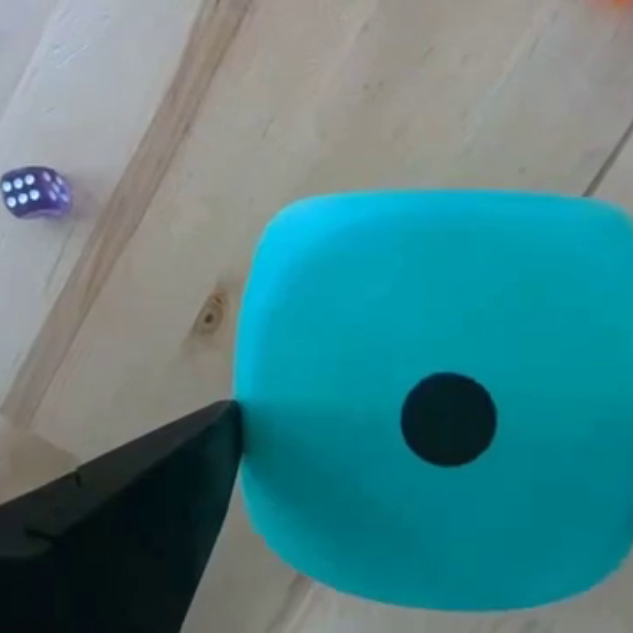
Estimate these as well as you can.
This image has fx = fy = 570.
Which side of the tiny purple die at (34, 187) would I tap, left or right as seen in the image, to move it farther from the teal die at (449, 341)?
right
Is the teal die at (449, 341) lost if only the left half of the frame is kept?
yes
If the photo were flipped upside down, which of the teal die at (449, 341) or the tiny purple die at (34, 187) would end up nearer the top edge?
the teal die
